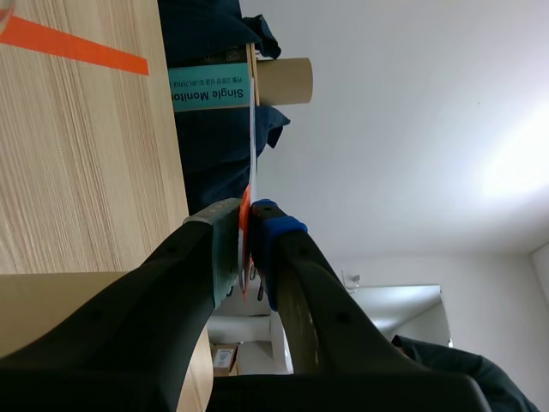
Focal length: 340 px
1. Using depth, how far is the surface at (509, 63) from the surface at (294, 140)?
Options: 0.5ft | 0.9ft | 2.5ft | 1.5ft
2.5ft
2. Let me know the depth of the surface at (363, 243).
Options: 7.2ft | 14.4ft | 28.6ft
7.2ft
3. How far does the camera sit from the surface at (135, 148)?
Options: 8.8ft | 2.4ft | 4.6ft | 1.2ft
1.2ft
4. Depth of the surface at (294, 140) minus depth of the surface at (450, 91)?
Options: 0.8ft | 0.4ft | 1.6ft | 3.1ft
0.8ft
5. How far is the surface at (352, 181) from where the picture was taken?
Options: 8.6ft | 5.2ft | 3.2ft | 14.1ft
5.2ft
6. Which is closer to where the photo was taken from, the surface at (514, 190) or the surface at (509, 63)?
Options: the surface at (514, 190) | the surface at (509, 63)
the surface at (509, 63)
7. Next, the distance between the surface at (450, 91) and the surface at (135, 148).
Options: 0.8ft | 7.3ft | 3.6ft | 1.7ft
3.6ft
